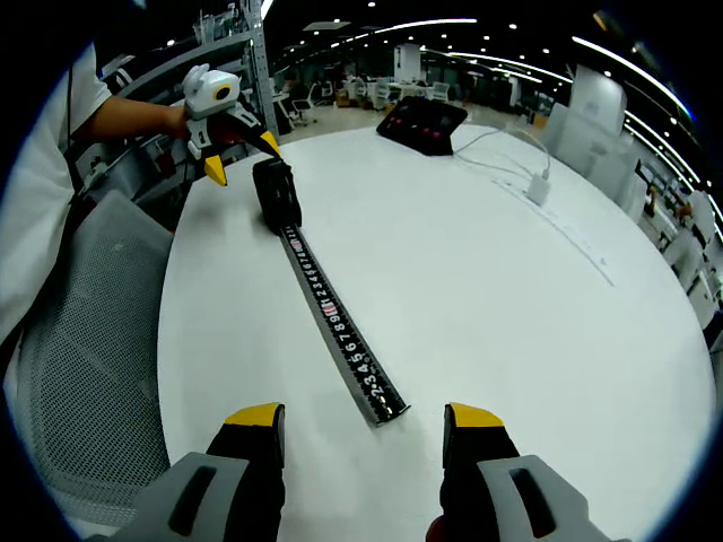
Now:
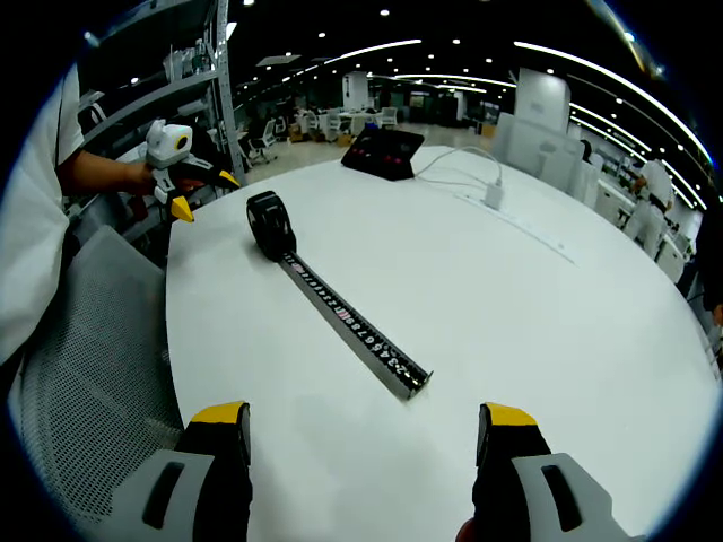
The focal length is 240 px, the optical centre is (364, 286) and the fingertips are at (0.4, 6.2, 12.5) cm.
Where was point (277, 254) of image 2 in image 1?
[278, 227]
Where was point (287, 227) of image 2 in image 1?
[292, 198]
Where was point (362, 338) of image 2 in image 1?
[342, 343]
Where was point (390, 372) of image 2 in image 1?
[363, 392]
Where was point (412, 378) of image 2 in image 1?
[387, 405]
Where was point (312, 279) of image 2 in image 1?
[308, 260]
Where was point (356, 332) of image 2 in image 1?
[337, 335]
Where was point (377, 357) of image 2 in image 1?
[353, 370]
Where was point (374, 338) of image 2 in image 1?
[356, 345]
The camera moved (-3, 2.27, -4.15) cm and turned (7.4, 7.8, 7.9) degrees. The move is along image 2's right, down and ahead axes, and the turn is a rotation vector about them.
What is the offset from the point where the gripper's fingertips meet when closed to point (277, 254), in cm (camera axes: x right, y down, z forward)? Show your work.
In image 1: (278, 227)
Lens distortion: small
Corrected for the turn = (278, 227) rotated by (-7.4, -7.8, -7.9) degrees = (236, 271)
Shift in x = 236 - 277 = -41 px
Pixels from centre = 236 - 364 = -128 px
Depth = (focal length · move right - pixels from centre · move ahead) / shift = (240 · (-3) - (-128) · (-4.15)) / (-41) = (-720 - 531.2) / (-41) = -1251.2 / (-41) = 30.5 cm
Right of the camera ≈ -11.8 cm
Down from the camera ≈ -4.4 cm
Offset = (right, down, depth) - fingertips = (-11.8, -4.4, 30.5) - (0.4, 6.2, 12.5) = (-12.2, -10.6, 18.0) cm
Between the fingers? no
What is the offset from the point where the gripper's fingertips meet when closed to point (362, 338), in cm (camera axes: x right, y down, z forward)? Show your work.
In image 1: (342, 343)
Lens distortion: small
Corrected for the turn = (342, 343) rotated by (-7.4, -7.8, -7.9) degrees = (318, 384)
Shift in y = 384 - 338 = 46 px
Pixels from centre = 384 - 286 = 98 px
Depth = (focal length · move down - pixels from centre · move ahead) / shift = (240 · 2.27 - 98 · (-4.15)) / 46 = (544.8 - (-406.7)) / 46 = 951.5 / 46 = 20.7 cm
Right of the camera = (x - centre x) · depth / focal length = (362 - 364) · 20.7 / 240 = -0.2 cm
Down from the camera = (y - centre y) · depth / focal length = (338 - 286) · 20.7 / 240 = 4.5 cm
Offset = (right, down, depth) - fingertips = (-0.2, 4.5, 20.7) - (0.4, 6.2, 12.5) = (-0.6, -1.7, 8.2) cm
Between the fingers? no
